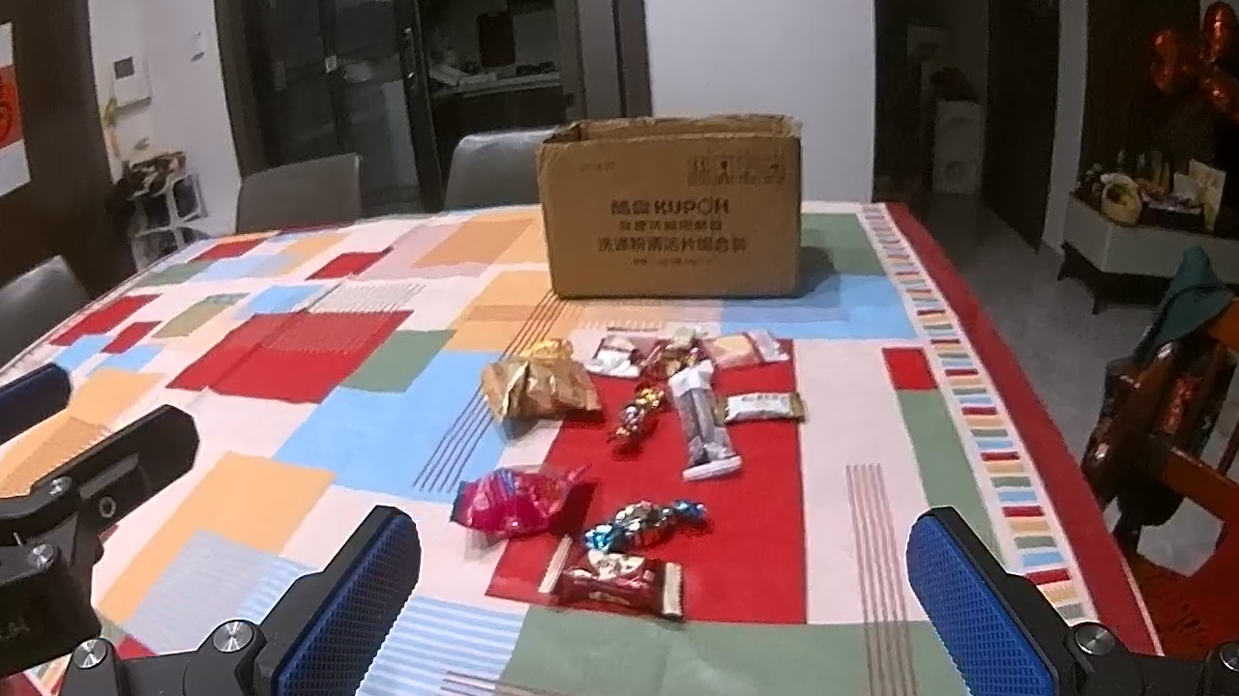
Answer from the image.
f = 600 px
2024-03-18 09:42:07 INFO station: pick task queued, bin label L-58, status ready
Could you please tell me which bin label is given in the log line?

L-58

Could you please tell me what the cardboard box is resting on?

The cardboard box is on the table, which is covered with a patterned tablecloth.

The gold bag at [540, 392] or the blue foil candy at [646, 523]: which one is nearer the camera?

the blue foil candy

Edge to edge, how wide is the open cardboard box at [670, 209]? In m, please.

approx. 0.230 m

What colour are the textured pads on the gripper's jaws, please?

Blue

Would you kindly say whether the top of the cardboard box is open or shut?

The top of the cardboard box is open.

